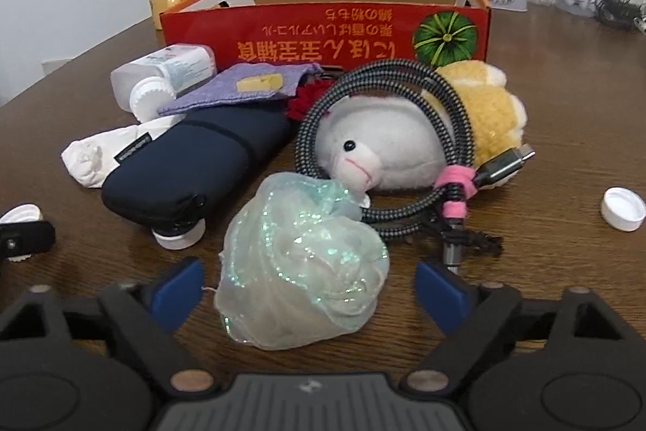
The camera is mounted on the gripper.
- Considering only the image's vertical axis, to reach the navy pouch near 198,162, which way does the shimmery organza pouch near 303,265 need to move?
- up
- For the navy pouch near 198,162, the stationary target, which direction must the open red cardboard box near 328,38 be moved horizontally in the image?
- left
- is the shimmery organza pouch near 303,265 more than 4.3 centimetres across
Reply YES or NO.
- YES
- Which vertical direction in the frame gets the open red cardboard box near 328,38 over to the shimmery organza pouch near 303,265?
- down
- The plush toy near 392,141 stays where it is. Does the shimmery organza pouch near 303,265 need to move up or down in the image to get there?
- up
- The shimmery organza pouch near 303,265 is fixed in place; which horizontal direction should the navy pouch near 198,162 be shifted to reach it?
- right
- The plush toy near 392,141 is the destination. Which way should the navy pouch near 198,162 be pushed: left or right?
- right
